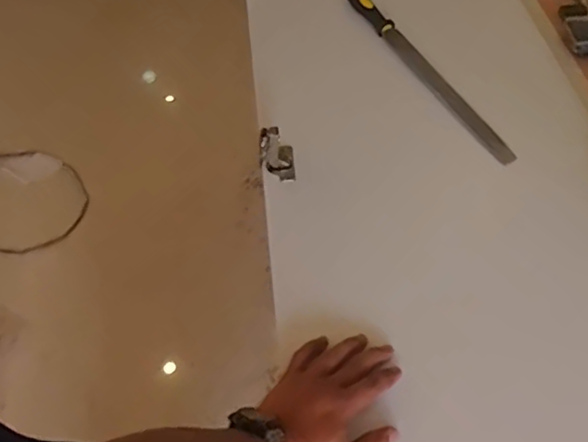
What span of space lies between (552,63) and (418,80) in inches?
8.25

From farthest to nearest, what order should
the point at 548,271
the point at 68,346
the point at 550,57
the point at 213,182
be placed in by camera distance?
the point at 213,182 → the point at 68,346 → the point at 550,57 → the point at 548,271

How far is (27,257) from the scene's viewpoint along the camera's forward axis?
1.696 m

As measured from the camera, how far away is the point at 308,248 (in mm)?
800

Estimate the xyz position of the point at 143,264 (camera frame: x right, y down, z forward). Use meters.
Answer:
(-0.411, 0.115, 1.692)

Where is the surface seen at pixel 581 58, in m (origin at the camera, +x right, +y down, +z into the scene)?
(0.448, -0.254, 0.950)

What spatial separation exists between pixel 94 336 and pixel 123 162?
502 mm

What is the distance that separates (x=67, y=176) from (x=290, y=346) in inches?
58.98

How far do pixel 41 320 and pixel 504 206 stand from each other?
1290 mm

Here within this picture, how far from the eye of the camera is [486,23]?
99.1 cm

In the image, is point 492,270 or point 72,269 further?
point 72,269

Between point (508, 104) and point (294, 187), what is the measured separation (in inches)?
13.28

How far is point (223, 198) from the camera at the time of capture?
70.99 inches

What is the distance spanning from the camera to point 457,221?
2.673ft

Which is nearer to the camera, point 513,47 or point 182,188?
point 513,47

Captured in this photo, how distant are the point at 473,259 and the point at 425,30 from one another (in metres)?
0.389

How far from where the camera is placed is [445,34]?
0.965 meters

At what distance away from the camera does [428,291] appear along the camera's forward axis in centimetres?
80.2

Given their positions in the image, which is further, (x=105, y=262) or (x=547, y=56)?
(x=105, y=262)

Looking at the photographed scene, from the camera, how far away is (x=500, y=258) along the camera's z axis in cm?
79.4

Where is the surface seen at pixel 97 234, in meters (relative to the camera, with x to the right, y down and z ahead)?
(-0.547, 0.035, 1.709)

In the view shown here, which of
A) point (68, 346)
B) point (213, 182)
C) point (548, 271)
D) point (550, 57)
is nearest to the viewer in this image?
point (548, 271)

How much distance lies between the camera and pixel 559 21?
996 millimetres
